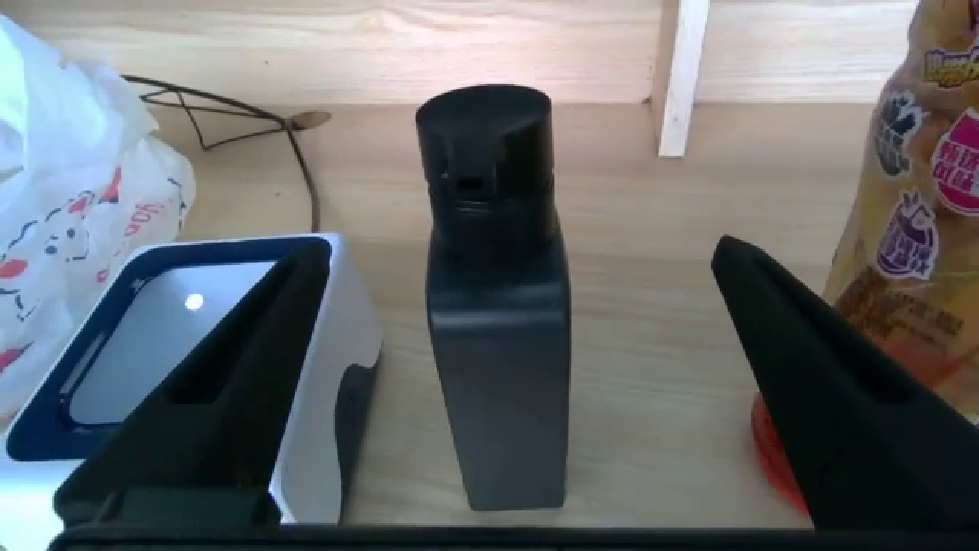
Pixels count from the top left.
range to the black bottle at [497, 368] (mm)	128
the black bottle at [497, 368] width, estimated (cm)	3
